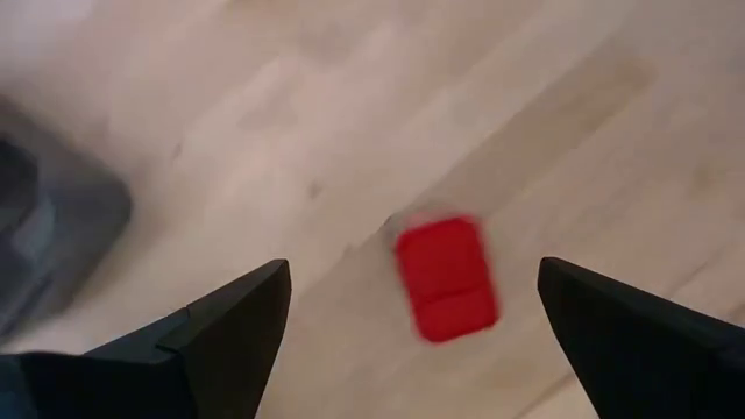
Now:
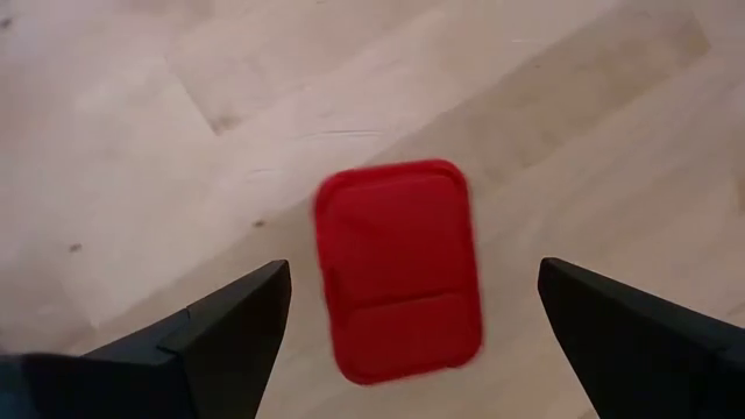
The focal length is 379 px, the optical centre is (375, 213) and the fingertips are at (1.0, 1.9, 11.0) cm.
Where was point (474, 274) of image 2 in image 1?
[487, 276]
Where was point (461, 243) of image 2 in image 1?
[477, 262]
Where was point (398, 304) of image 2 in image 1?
[448, 298]
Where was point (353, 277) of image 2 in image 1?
[422, 286]
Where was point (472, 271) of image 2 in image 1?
[485, 275]
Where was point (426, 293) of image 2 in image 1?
[462, 291]
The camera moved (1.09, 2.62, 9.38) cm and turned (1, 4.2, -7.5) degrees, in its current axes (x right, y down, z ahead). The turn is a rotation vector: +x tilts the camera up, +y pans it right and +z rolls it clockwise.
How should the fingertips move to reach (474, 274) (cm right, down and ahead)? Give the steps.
Match in image 1: (487, 276)
Lens distortion: small, but the shift is too small to rely on once the turn is undone
Depth by eye ≈ 11.5 cm
Right of the camera = (x - centre x) * depth / focal length = (474 - 375) * 11.5 / 379 = 3.0 cm
Down from the camera = (y - centre y) * depth / focal length = (274 - 213) * 11.5 / 379 = 1.9 cm
From the fingertips = (right, down, depth) - fingertips = (3.0, 1.9, 11.5) - (1.0, 1.9, 11.0) = (2.0, 0.0, 0.5) cm
Would the fingertips close on that exact spot? maybe
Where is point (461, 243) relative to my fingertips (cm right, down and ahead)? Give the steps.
Match in image 1: (477, 262)
Lens distortion: small
With the camera's turn undone = (477, 262) rotated by (-1, -4.2, 7.5) degrees = (440, 279)
Disparity in y = 279 - 243 = 36 px
Pixels from centre = 279 - 213 = 66 px
Depth = (focal length * move down - pixels from centre * move ahead) / disparity = (379 * 2.62 - 66 * 9.38) / 36 = (992.98 - 619.08) / 36 = 373.9 / 36 = 10.4 cm
Right of the camera = (x - centre x) * depth / focal length = (461 - 375) * 10.4 / 379 = 2.4 cm
Down from the camera = (y - centre y) * depth / focal length = (243 - 213) * 10.4 / 379 = 0.8 cm
From the fingertips = (right, down, depth) - fingertips = (2.4, 0.8, 10.4) - (1.0, 1.9, 11.0) = (1.4, -1.1, -0.6) cm
Would the fingertips close on that exact spot? maybe
